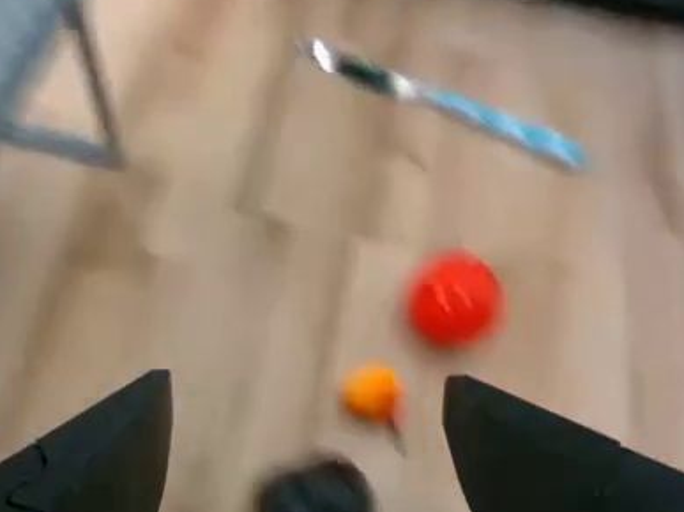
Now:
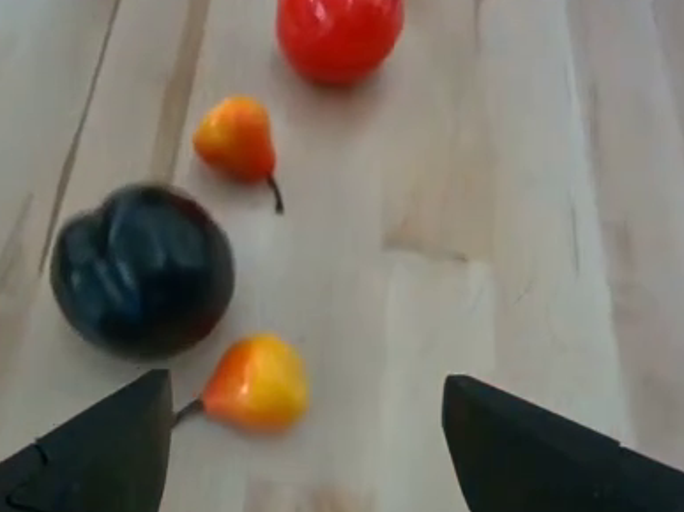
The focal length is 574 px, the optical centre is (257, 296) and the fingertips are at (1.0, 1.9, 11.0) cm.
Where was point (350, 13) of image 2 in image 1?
[465, 308]
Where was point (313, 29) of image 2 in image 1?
[437, 317]
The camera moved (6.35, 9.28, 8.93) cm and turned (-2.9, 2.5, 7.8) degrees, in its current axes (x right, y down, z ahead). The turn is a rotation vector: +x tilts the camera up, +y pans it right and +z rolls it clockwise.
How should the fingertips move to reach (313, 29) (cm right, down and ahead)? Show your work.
Match in image 1: (437, 317)
Lens distortion: small
Corrected for the turn = (437, 317) rotated by (2.9, -2.5, -7.8) degrees = (409, 265)
Disparity in y = 265 - 29 = 236 px
Pixels from centre = 265 - 296 = -31 px
Depth = (focal length * move down - pixels from centre * move ahead) / disparity = (574 * 9.28 - (-31) * 8.93) / 236 = (5326.72 - (-276.83)) / 236 = 5603.55 / 236 = 23.7 cm
Right of the camera = (x - centre x) * depth / focal length = (313 - 257) * 23.7 / 574 = 2.3 cm
Down from the camera = (y - centre y) * depth / focal length = (29 - 296) * 23.7 / 574 = -11.0 cm
Offset = (right, down, depth) - fingertips = (2.3, -11.0, 23.7) - (1.0, 1.9, 11.0) = (1.3, -12.9, 12.7) cm
Between the fingers? no
